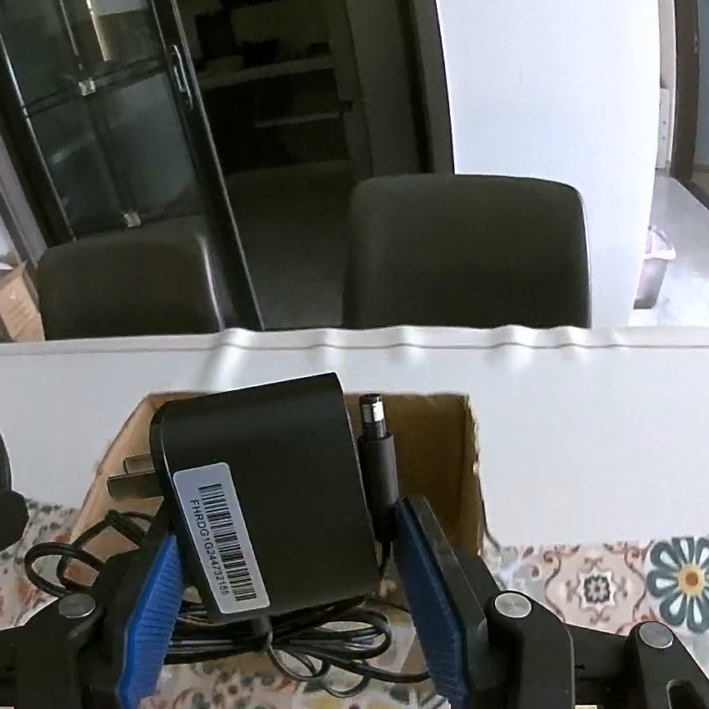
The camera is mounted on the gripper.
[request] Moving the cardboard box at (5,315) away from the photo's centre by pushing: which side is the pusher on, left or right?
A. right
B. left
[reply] A
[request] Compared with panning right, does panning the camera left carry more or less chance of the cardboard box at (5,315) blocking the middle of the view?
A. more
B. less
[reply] A
